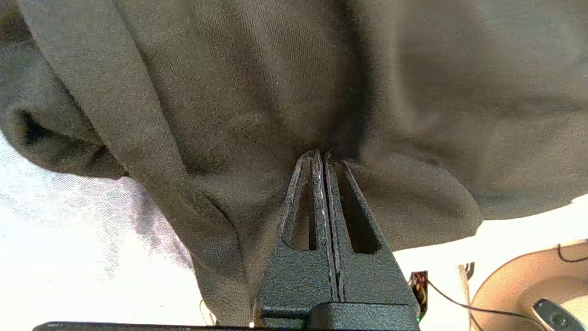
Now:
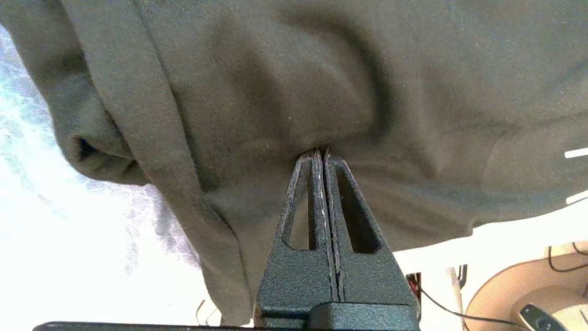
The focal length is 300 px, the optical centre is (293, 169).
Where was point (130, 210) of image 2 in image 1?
[106, 206]
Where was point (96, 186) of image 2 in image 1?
[62, 181]
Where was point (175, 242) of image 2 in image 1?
[160, 241]
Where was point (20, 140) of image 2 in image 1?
out of view
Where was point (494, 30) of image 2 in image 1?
out of view
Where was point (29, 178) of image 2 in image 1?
out of view
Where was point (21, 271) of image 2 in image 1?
out of view
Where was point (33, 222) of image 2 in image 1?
out of view
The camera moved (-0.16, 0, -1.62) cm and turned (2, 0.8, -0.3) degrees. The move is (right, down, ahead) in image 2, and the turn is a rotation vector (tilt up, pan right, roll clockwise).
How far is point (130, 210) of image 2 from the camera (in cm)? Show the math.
In image 1: (106, 206)
Lens distortion: small
With the camera's turn undone = (106, 206) rotated by (-2, -0.8, 0.3) degrees = (99, 216)
Shift in x = 99 - 130 = -31 px
Pixels from centre = 99 - 293 = -194 px
Depth = (focal length · move right - pixels from centre · move ahead) / shift = (300 · (-0.16) - (-194) · (-1.62)) / (-31) = (-48 - 314.28) / (-31) = -362.28 / (-31) = 11.7 cm
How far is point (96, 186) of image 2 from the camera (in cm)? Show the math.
In image 1: (62, 181)
Lens distortion: small
With the camera's turn undone = (62, 181) rotated by (-2, -0.8, 0.3) degrees = (55, 190)
Shift in x = 55 - 96 = -41 px
Pixels from centre = 55 - 293 = -238 px
Depth = (focal length · move right - pixels from centre · move ahead) / shift = (300 · (-0.16) - (-238) · (-1.62)) / (-41) = (-48 - 385.56) / (-41) = -433.56 / (-41) = 10.6 cm
